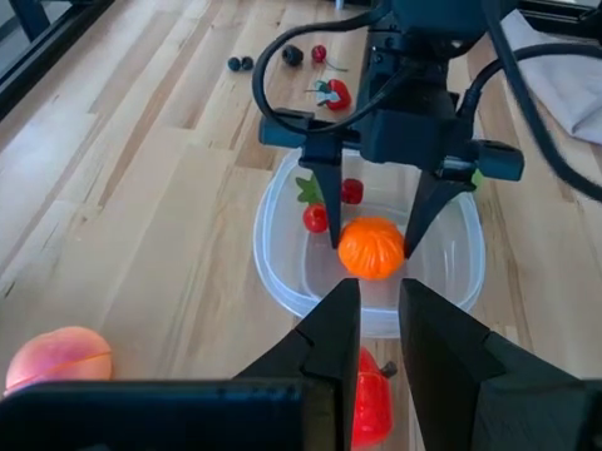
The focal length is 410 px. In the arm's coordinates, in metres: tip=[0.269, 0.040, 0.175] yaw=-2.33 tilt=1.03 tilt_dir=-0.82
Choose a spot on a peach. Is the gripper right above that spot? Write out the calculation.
Peach: pixel (58, 358)
Spot straight below the gripper: (337, 445)
Offset right in the picture ≈ -0.173 m
Offset up in the picture ≈ 0.038 m
Picture right, in the arm's axes = (cos(yaw), sin(yaw)) = (cos(-2.33), sin(-2.33)) = (-0.688, -0.725)
Picture up, in the arm's axes = (-sin(yaw), cos(yaw)) = (0.725, -0.688)
Move = offset right * picture right + offset up * picture up = -0.173 * (-0.688, -0.725) + 0.038 * (0.725, -0.688) = (0.147, 0.099) m
Target = tip + move = (0.269, 0.040) + (0.147, 0.099) = (0.416, 0.139) m
Length of the move = sqrt(0.147^2 + 0.099^2) = 0.177 m
Lined up (within 0.02 m)? 0.177 >= 0.02, so no
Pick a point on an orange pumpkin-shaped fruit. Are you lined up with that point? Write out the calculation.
Orange pumpkin-shaped fruit: pixel (371, 246)
Spot straight below the gripper: (337, 445)
Offset right in the picture ≈ 0.020 m
Offset up in the picture ≈ 0.125 m
Picture right, in the arm's axes = (cos(yaw), sin(yaw)) = (cos(-2.33), sin(-2.33)) = (-0.688, -0.725)
Picture up, in the arm's axes = (-sin(yaw), cos(yaw)) = (0.725, -0.688)
Move = offset right * picture right + offset up * picture up = 0.020 * (-0.688, -0.725) + 0.125 * (0.725, -0.688) = (0.077, -0.100) m
Target = tip + move = (0.269, 0.040) + (0.077, -0.100) = (0.346, -0.060) m
Length of the move = sqrt(0.077^2 + (-0.100)^2) = 0.126 m
Lined up (within 0.02 m)? 0.126 >= 0.02, so no
